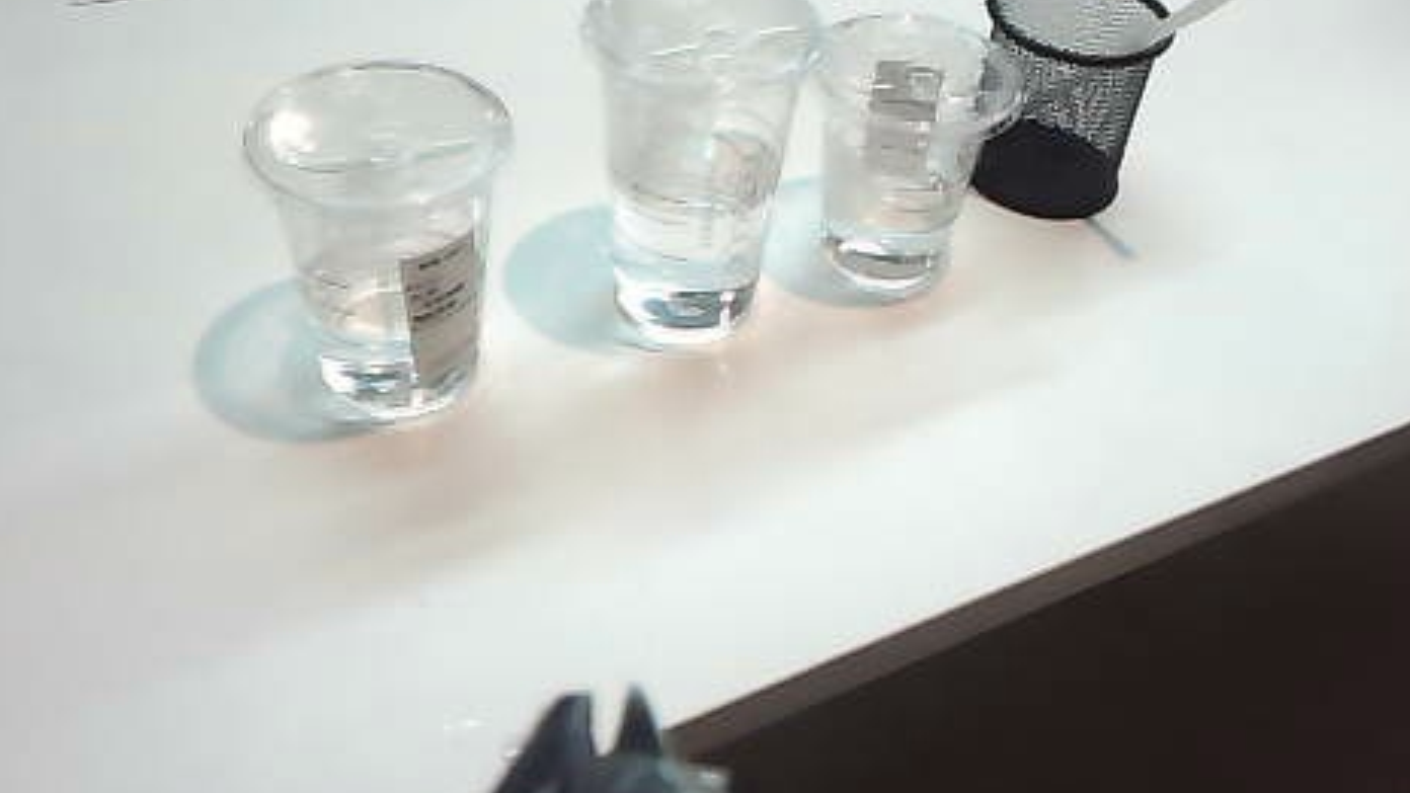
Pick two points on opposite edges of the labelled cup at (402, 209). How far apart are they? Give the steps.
Physical span: about 14.0 cm
Endpoints: (353, 65), (464, 390)
Span in the image = sqrt((464 - 353)^2 + (390 - 65)^2) = 343 px
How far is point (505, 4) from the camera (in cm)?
83.5
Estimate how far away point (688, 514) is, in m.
0.534
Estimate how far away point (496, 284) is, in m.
0.632
